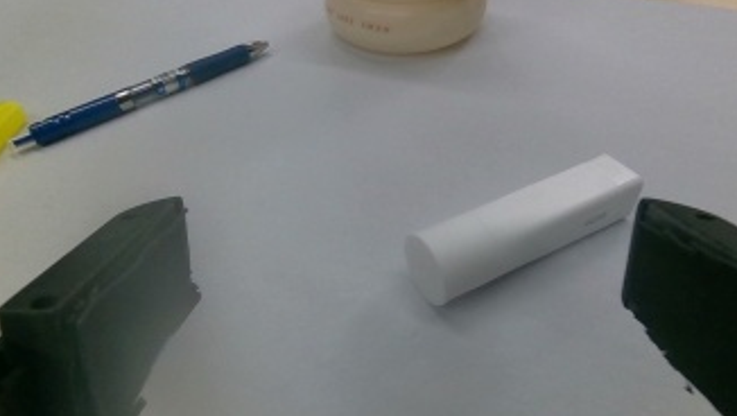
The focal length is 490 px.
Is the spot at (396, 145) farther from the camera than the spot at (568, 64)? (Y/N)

N

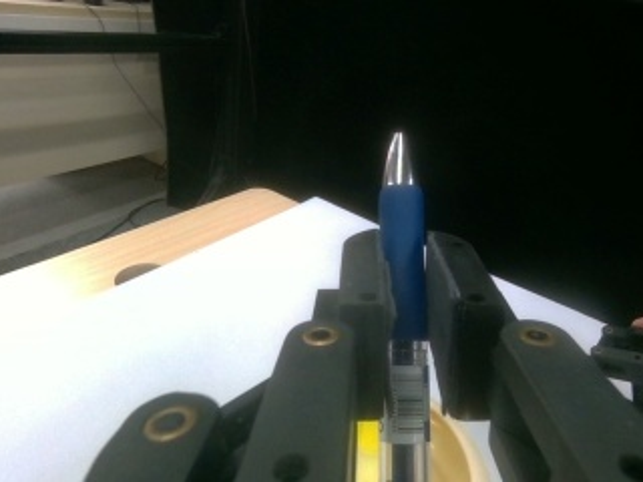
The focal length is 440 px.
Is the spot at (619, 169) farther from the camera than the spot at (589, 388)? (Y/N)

Y

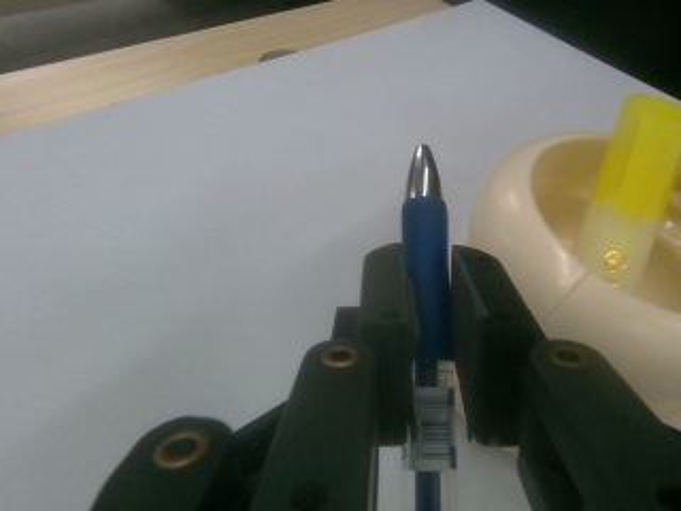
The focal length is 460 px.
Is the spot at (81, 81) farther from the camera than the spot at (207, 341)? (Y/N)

Y

